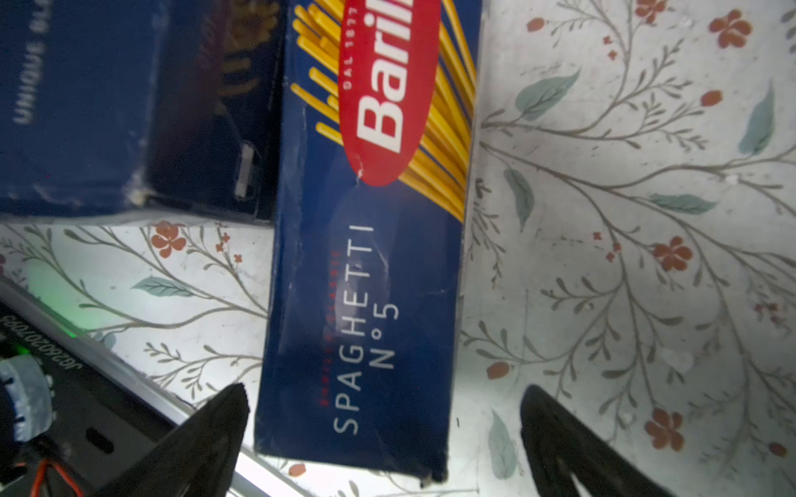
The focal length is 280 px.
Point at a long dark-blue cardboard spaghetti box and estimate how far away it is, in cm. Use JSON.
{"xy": [355, 406], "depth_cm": 9.6}
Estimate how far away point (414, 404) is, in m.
0.095
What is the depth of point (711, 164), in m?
0.123
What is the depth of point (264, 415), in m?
0.100
